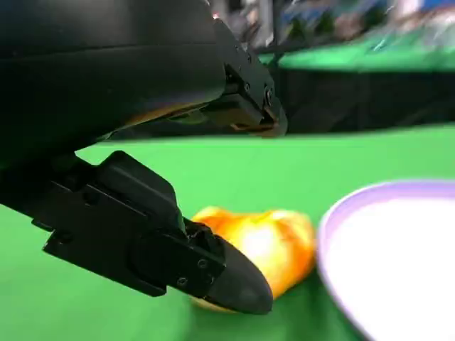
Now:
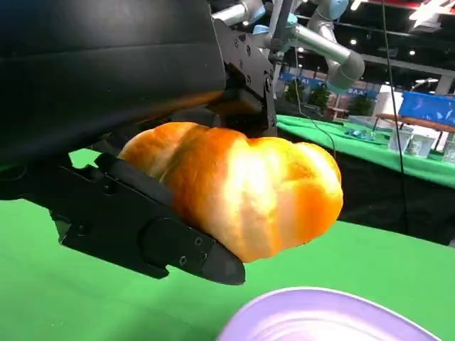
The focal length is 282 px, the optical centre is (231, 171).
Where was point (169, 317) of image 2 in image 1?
hidden
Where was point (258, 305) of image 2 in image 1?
[337, 208]
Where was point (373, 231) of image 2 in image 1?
[423, 133]
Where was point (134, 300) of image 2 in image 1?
hidden
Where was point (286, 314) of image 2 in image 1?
[362, 212]
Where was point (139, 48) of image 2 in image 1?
on the gripper
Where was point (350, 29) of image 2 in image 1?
out of view
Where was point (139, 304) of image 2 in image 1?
hidden
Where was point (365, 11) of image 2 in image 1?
out of view
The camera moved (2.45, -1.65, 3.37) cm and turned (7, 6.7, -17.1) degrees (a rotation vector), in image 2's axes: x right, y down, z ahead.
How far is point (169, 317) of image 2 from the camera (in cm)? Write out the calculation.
Same point in image 1: hidden, so can't triangulate
Estimated depth ≈ 20.7 cm
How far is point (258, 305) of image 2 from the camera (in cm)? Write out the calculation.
Same point in image 1: (337, 208)
Lens distortion: small
With the camera's turn undone = (337, 208) rotated by (-7, -6.7, 17.1) degrees = (283, 266)
Shift in y = 266 - 305 = -39 px
Pixels from centre = 266 - 171 = 95 px
Depth = (focal length * move down - pixels from centre * move ahead) / shift = (282 * (-1.65) - 95 * 3.37) / (-39) = (-465.3 - 320.15) / (-39) = -785.45 / (-39) = 20.1 cm
